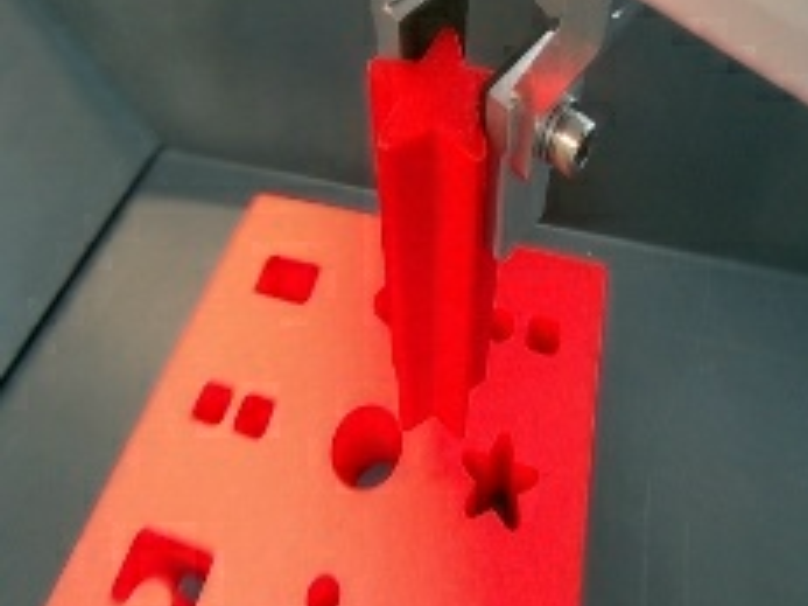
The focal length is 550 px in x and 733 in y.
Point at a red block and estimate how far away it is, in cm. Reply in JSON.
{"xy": [320, 576], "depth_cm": 24.3}
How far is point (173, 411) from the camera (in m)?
0.29
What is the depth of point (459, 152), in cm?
12.3
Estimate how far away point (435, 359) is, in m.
0.17
